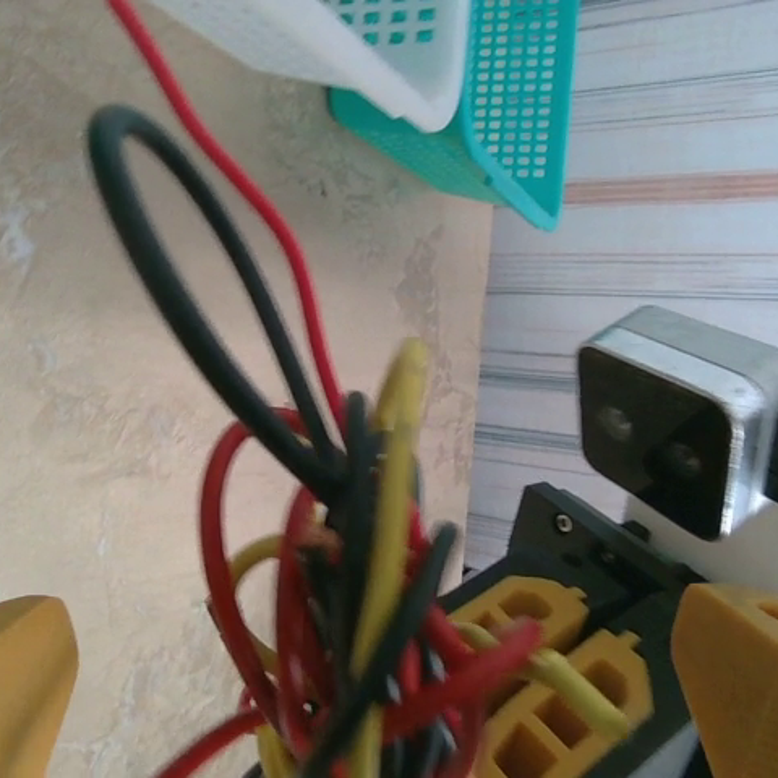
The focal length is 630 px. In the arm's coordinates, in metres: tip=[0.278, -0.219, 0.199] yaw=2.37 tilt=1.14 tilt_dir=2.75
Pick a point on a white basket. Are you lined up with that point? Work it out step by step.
White basket: pixel (294, 33)
Where the gripper would land if lowered straight down: (366, 615)
Offset right in the image ≈ 0.101 m, after correcting for the viewing angle (in raw pixels, the point is left of the landing spot)
Offset up in the image ≈ 0.134 m
Image right, in the arm's axes = (cos(yaw), sin(yaw)) = (cos(2.37), sin(2.37)) = (-0.717, 0.697)
Image up, in the arm's axes = (-sin(yaw), cos(yaw)) = (-0.697, -0.717)
Move = offset right · image right + offset up · image up = 0.101 · (-0.717, 0.697) + 0.134 · (-0.697, -0.717) = (-0.166, -0.026) m
Target = tip + move = (0.278, -0.219) + (-0.166, -0.026) = (0.112, -0.245) m
Length of the move = √((-0.166)² + (-0.026)²) = 0.168 m
Lined up (within 0.02 m)? 0.168 ≥ 0.02, so no
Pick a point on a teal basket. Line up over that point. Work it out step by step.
Teal basket: pixel (470, 161)
Where the gripper would land if lowered straight down: (366, 615)
Offset right in the image ≈ 0.278 m
Offset up in the image ≈ 0.130 m
Image right, in the arm's axes = (cos(yaw), sin(yaw)) = (cos(2.37), sin(2.37)) = (-0.717, 0.697)
Image up, in the arm's axes = (-sin(yaw), cos(yaw)) = (-0.697, -0.717)
Move = offset right · image right + offset up · image up = 0.278 · (-0.717, 0.697) + 0.130 · (-0.697, -0.717) = (-0.290, 0.101) m
Target = tip + move = (0.278, -0.219) + (-0.290, 0.101) = (-0.012, -0.118) m
Length of the move = √((-0.290)² + 0.101²) = 0.307 m
Lined up before moving (within 0.02 m)? 0.307 ≥ 0.02, so no
